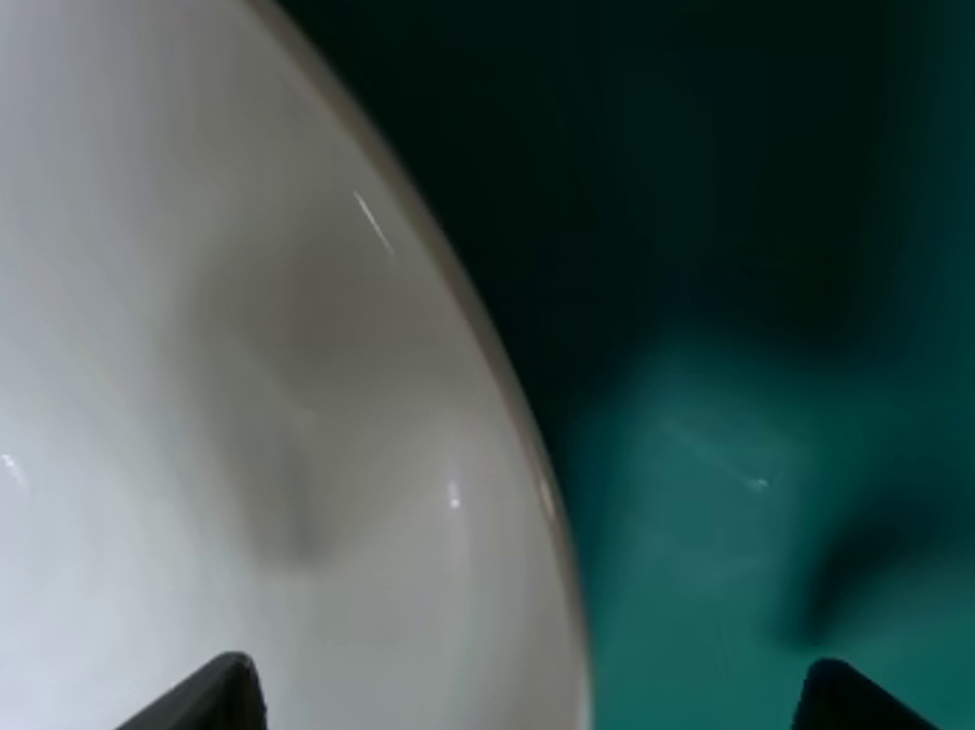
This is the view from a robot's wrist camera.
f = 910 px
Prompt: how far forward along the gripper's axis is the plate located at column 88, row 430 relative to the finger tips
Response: About 27 millimeters, forward only.

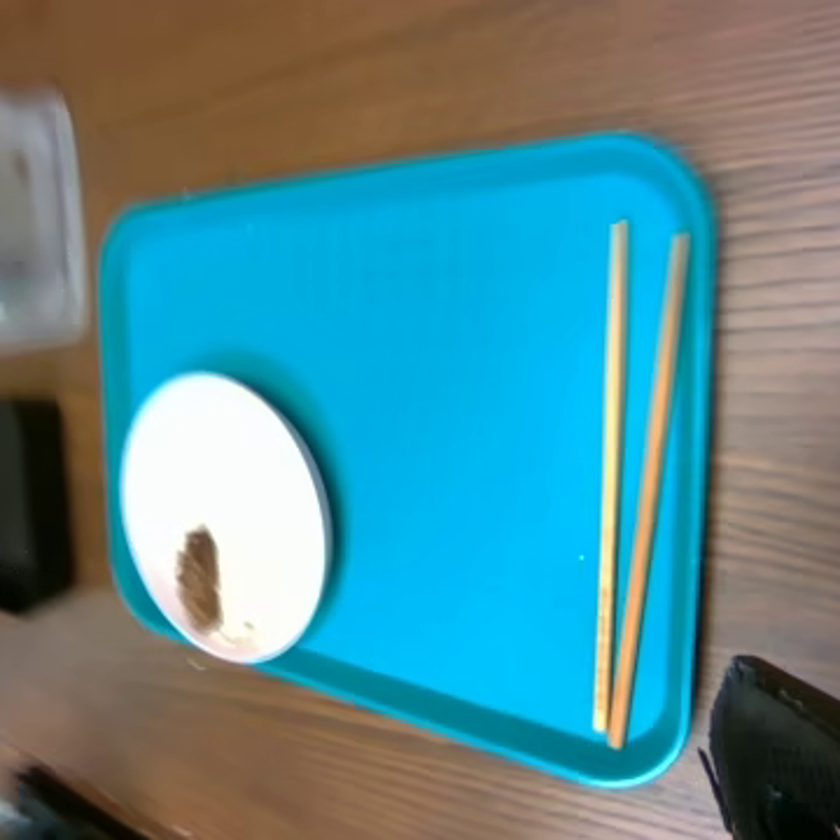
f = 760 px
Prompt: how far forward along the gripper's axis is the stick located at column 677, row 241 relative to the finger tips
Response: About 255 millimeters, forward only.

